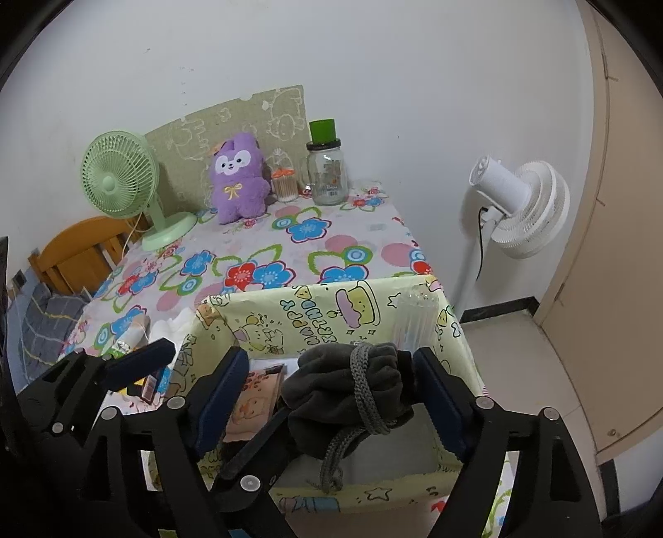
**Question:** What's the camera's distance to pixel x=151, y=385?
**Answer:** 23.1cm

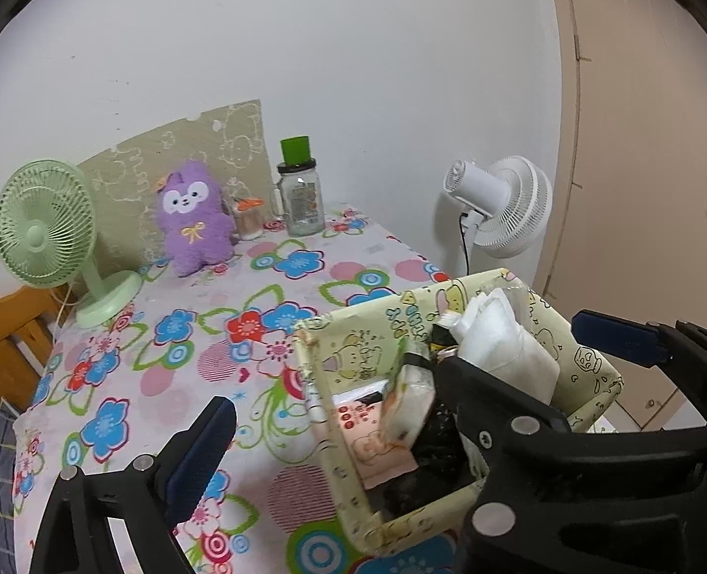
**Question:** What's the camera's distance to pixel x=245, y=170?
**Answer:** 58.7cm

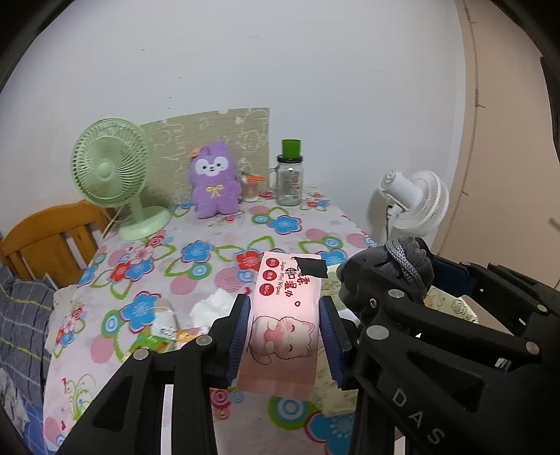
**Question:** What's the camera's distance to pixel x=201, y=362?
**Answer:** 6.5cm

